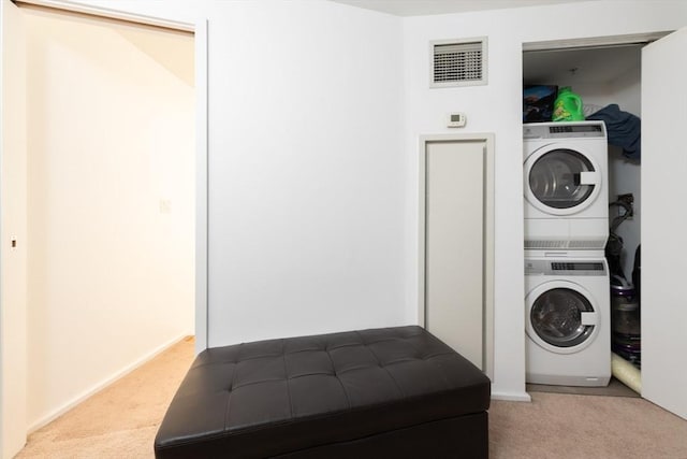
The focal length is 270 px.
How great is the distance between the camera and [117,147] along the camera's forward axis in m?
1.86

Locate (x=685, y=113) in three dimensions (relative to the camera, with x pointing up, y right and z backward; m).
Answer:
(0.63, 1.85, -1.45)

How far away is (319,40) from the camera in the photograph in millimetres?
1584

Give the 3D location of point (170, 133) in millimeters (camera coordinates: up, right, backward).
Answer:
(827, -1501, -2320)

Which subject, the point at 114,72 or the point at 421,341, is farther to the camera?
the point at 114,72

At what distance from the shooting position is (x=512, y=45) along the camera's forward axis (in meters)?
1.62

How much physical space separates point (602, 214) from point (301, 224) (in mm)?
1924

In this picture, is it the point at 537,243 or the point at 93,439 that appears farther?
the point at 537,243

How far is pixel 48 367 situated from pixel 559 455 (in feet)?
8.73

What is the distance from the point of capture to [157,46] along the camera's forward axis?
6.61 feet

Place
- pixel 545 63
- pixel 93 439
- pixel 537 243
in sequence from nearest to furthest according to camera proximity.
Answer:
pixel 93 439 → pixel 537 243 → pixel 545 63

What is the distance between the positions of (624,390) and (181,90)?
4061mm

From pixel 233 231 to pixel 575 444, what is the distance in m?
2.04

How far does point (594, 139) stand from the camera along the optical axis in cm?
173

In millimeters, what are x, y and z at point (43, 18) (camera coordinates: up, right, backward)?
(1136, -1620, -1447)

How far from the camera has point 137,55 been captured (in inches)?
79.2

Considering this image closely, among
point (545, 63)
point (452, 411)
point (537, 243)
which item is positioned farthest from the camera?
point (545, 63)

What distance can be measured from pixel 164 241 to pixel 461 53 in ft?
8.69

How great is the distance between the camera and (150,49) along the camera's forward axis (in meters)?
2.05

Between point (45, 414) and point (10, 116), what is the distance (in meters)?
1.54

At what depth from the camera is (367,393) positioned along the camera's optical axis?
39.7 inches

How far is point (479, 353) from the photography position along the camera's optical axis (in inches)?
64.2

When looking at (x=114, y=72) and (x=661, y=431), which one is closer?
(x=661, y=431)
